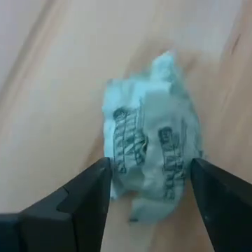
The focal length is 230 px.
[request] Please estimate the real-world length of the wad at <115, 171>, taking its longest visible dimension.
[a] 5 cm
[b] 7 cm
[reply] [b]
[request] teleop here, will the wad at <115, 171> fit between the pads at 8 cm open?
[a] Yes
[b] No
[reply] [a]
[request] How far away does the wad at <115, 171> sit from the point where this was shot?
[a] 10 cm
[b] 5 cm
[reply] [a]
